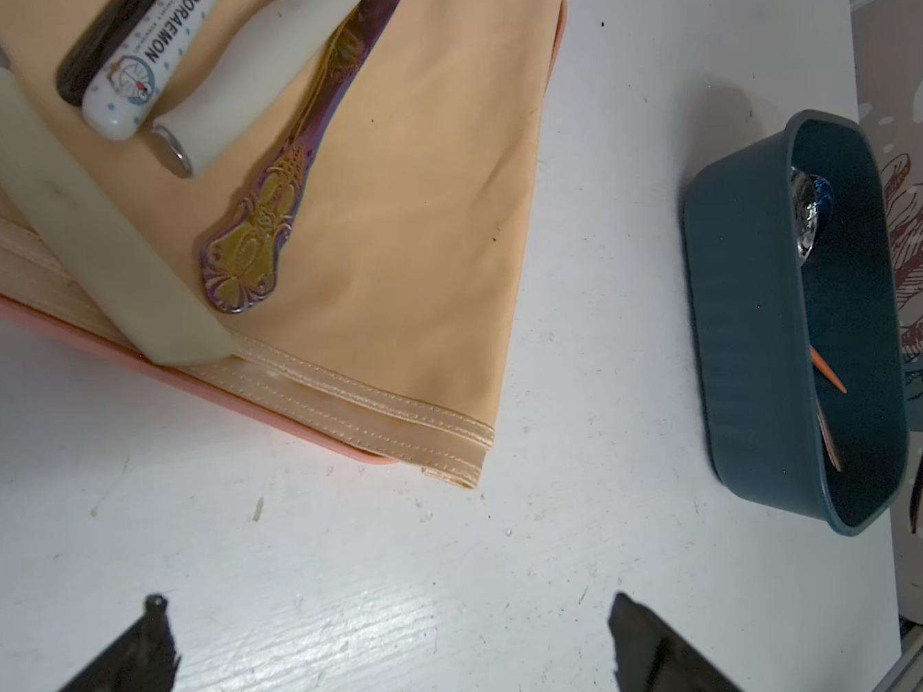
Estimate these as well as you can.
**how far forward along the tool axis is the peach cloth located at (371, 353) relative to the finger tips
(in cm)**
Roughly 10.5 centimetres

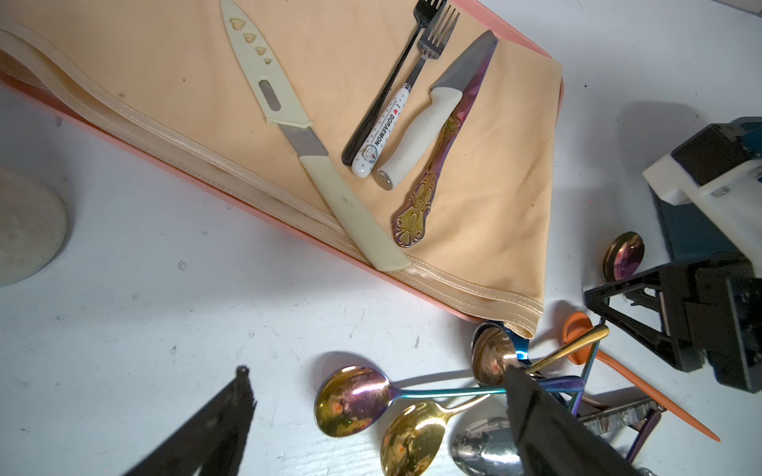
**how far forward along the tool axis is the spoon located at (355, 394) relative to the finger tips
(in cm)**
Roughly 4.6 centimetres

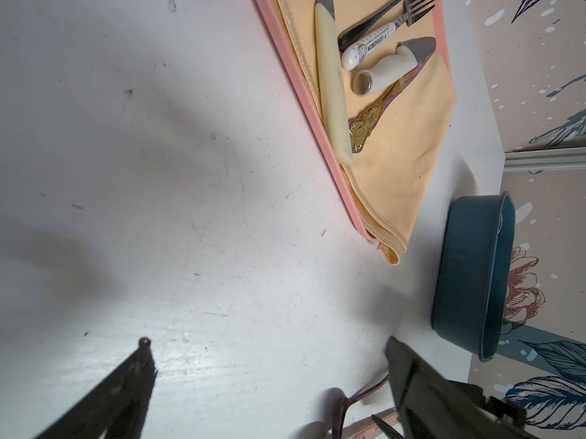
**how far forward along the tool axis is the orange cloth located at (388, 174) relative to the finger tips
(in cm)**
Roughly 18.0 centimetres

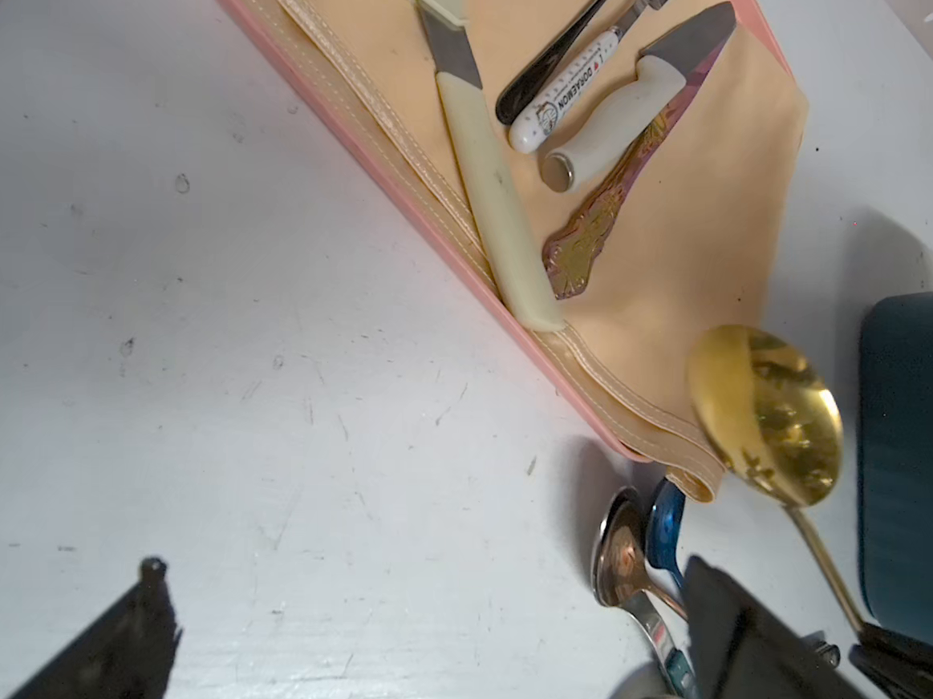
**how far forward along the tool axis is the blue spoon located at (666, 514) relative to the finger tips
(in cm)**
Roughly 11.1 centimetres

